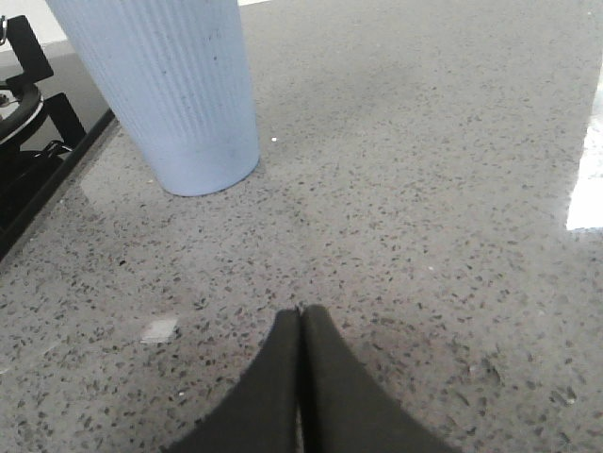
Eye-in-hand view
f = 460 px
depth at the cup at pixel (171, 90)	18.5 cm.
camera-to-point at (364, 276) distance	17.1 cm.
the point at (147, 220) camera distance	22.5 cm.
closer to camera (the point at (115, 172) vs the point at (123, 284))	The point at (123, 284).
